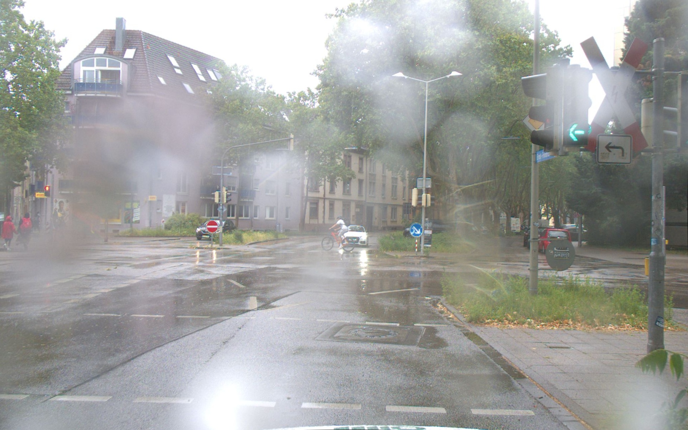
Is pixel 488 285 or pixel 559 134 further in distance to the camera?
pixel 488 285

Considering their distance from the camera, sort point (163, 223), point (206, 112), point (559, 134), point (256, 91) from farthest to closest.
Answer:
point (206, 112) > point (256, 91) > point (163, 223) > point (559, 134)

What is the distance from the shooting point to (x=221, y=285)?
2899cm

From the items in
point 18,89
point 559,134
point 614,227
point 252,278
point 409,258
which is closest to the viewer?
point 559,134

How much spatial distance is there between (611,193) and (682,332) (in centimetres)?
3556

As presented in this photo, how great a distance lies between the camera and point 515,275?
1125 centimetres

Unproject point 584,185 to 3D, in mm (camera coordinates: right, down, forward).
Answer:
(2700, -281, 6644)

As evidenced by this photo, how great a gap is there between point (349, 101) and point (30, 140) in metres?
18.7

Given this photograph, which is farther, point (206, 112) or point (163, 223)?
point (206, 112)

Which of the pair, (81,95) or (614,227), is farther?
(81,95)

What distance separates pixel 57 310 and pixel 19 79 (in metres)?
34.9

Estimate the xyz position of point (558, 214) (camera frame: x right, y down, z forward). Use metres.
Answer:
(2.41, 0.03, 6.67)

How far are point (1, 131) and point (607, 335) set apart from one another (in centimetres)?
3474

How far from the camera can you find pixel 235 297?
29.2 metres

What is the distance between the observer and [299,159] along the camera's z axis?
62.8 metres

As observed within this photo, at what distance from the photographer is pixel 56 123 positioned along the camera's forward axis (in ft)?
120

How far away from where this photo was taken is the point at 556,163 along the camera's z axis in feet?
22.2

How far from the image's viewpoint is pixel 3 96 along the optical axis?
33.4 meters

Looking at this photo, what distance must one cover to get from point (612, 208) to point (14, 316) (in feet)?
125

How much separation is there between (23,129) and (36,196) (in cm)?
3089

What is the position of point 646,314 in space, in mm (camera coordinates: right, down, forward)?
(4721, 1564, 9192)

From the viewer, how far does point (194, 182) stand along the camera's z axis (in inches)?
2239

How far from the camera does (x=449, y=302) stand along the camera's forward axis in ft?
34.2
